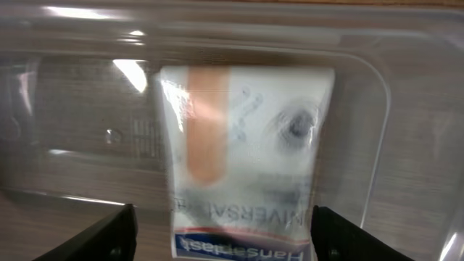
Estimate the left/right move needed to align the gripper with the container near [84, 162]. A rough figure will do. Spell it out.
Left: eleven centimetres.
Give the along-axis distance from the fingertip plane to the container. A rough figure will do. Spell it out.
Eight centimetres.
